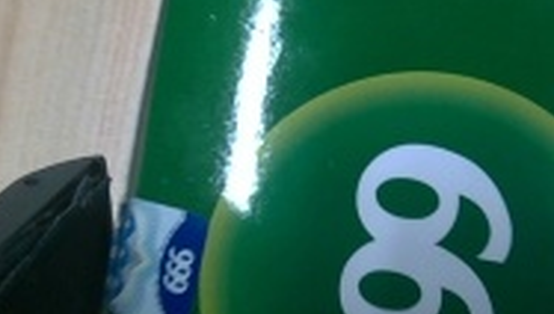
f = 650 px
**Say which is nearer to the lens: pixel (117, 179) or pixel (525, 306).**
pixel (525, 306)

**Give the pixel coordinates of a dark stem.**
I can't spot any dark stem.

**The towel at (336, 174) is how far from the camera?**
I don't see any towel in this image.

